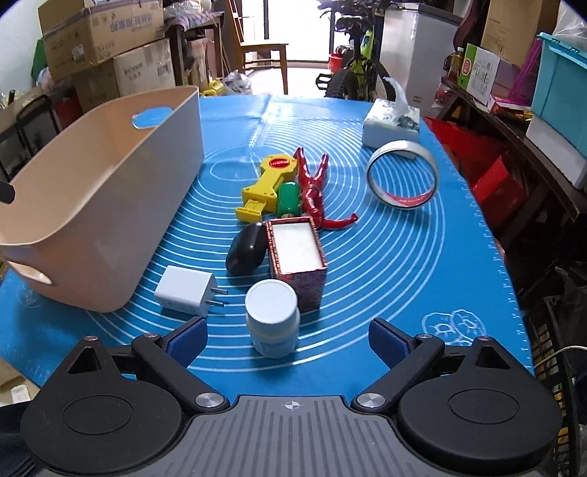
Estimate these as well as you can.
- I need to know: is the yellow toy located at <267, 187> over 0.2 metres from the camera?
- Yes
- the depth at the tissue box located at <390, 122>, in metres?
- It's about 0.363 metres away.
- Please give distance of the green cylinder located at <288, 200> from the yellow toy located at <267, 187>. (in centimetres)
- Estimated: 3.2 centimetres.
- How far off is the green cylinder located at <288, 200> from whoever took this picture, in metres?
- It's roughly 0.284 metres from the lens.
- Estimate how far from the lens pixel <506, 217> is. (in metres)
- 0.679 metres.
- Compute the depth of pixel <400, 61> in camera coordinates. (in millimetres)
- Pixel <400, 61> sits about 1169 millimetres away.
